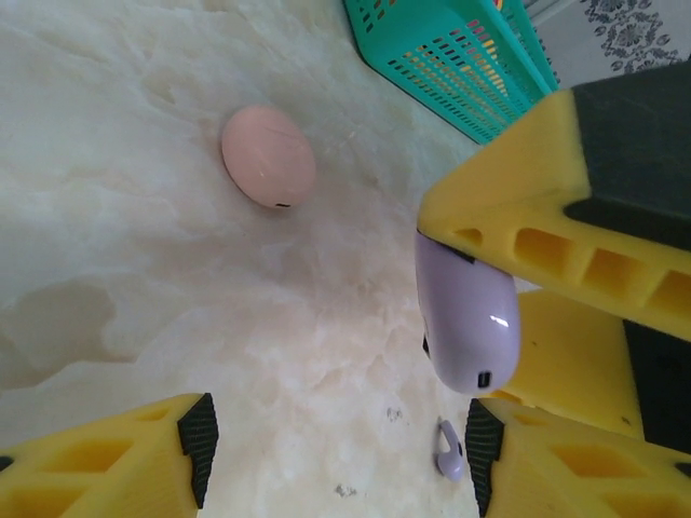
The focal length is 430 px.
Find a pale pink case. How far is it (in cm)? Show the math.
Position in the image: (268, 154)
Edges: (239, 110), (296, 205)
Size in the image = √((296 - 239)² + (205 - 110)²) = 111 px
Actual size ≈ 4.9 cm
Distance = focal length · actual size / size in the image = 430 · 4.9 / 111 = 19.0 cm
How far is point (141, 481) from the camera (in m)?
0.062
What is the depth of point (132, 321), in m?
0.136
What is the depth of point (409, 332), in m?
0.262
